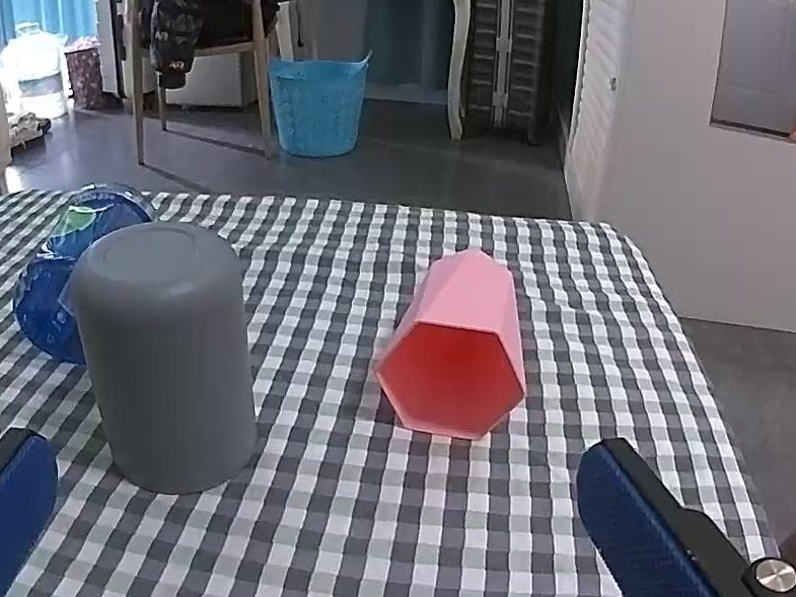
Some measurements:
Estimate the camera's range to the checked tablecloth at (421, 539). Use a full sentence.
Along the camera's viewing axis, the checked tablecloth at (421, 539) is 23.0 centimeters out.

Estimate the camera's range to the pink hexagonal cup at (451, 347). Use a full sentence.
Along the camera's viewing axis, the pink hexagonal cup at (451, 347) is 26.3 centimeters out.

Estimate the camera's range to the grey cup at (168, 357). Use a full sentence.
Along the camera's viewing axis, the grey cup at (168, 357) is 22.2 centimeters out.

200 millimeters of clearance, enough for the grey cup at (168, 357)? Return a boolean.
true

